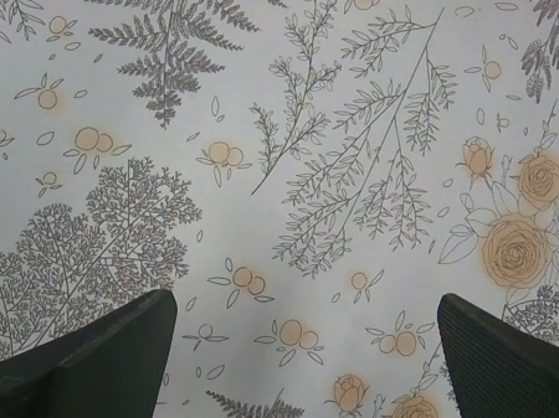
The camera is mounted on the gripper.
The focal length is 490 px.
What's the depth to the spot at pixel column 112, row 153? The spot at pixel column 112, row 153 sits about 231 mm away.
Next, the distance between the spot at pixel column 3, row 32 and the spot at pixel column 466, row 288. roughly 253 mm
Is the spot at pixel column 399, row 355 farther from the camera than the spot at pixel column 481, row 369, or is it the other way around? The spot at pixel column 399, row 355.
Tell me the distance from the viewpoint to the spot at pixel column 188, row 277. Depth: 234 mm.
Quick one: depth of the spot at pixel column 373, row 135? 247 mm or so.
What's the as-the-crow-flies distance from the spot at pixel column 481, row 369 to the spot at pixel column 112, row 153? About 186 mm.
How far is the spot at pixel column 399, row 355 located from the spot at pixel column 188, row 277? Roughly 115 mm.
